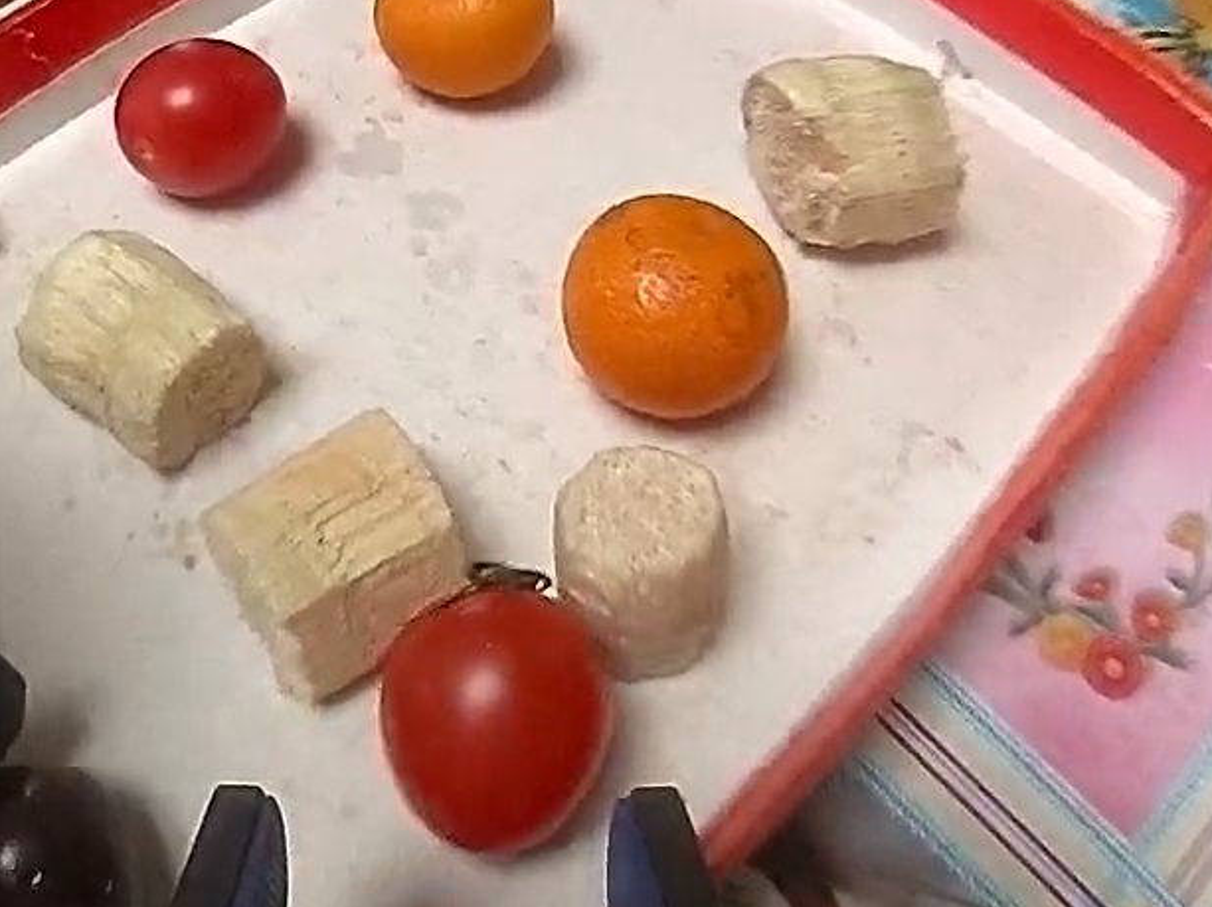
Can I get the width of the stemmed tomato located at (497, 720) (millimetres)?
29 mm
